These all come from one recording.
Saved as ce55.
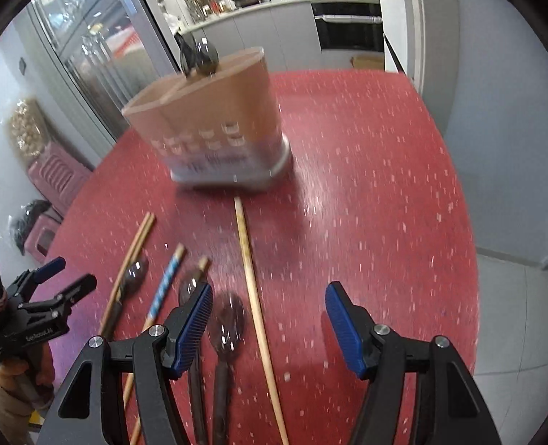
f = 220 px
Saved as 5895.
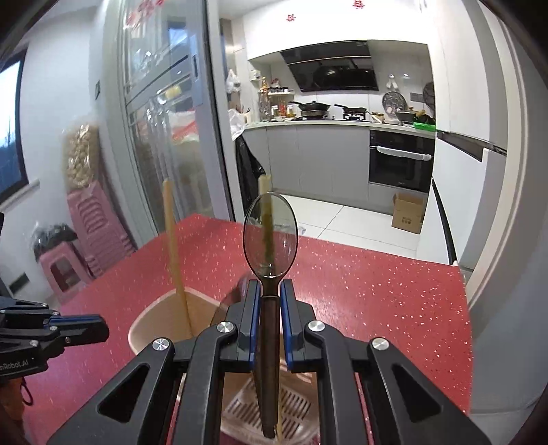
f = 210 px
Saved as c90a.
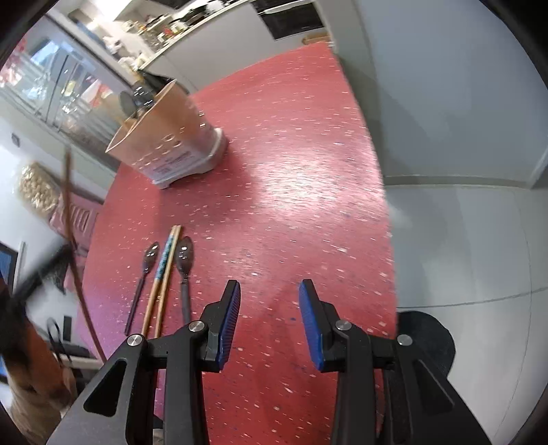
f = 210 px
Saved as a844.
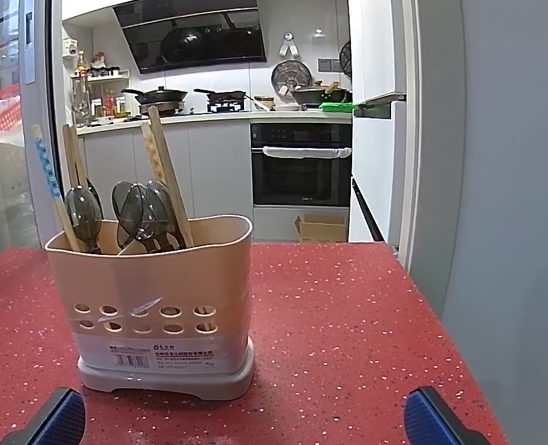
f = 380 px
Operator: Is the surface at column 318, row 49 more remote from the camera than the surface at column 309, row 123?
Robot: Yes.
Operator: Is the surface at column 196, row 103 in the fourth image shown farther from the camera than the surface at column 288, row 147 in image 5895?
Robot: Yes.
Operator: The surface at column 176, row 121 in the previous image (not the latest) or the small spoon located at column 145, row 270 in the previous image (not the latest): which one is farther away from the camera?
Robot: small spoon located at column 145, row 270 in the previous image (not the latest)
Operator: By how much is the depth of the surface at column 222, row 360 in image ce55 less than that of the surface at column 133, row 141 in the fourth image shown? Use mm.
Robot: 1947
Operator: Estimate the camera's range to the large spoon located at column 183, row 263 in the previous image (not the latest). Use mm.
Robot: 243
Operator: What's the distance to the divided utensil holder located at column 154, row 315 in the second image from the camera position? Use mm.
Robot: 154
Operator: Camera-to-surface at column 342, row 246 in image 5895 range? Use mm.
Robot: 430
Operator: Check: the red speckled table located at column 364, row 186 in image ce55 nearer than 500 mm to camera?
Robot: Yes.
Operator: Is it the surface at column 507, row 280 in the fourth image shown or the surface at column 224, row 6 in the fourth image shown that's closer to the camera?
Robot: surface at column 507, row 280 in the fourth image shown
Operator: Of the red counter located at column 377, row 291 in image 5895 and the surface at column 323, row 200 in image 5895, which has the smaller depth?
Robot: red counter located at column 377, row 291 in image 5895
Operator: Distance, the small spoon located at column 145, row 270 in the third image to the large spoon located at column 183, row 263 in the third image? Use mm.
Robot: 95
